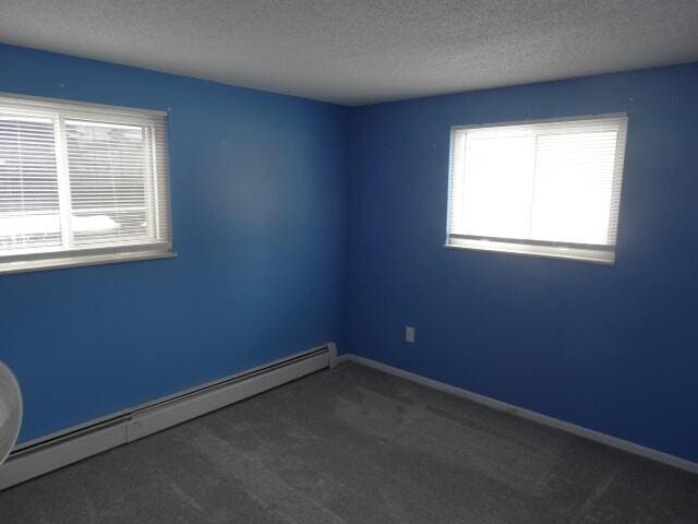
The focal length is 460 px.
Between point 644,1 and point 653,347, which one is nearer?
point 644,1

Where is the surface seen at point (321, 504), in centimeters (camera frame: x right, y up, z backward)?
(-13, -117, -222)

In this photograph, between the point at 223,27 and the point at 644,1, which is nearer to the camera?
the point at 644,1

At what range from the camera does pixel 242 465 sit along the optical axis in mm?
2512

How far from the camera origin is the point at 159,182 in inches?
110

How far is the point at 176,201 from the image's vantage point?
283 cm

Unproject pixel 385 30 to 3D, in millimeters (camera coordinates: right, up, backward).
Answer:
(151, 960, -1907)

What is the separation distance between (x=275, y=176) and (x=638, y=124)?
7.49 feet

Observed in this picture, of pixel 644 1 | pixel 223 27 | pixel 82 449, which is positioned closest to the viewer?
pixel 644 1

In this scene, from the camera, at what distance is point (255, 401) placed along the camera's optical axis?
3260 millimetres

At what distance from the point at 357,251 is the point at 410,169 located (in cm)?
86

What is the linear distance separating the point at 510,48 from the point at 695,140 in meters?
1.11

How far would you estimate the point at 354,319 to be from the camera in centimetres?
404

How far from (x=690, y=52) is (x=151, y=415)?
11.3ft

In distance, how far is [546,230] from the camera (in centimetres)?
295

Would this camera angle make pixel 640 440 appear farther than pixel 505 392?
No

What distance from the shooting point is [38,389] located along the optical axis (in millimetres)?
2391

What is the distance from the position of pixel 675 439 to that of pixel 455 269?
1607 millimetres

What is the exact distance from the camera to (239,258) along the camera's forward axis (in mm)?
3227

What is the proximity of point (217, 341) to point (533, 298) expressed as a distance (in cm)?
213

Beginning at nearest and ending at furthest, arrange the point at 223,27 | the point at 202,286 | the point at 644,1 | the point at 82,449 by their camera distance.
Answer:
the point at 644,1 < the point at 223,27 < the point at 82,449 < the point at 202,286

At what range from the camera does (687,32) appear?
189cm

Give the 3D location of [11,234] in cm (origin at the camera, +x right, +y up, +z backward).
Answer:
(-167, 14, -228)
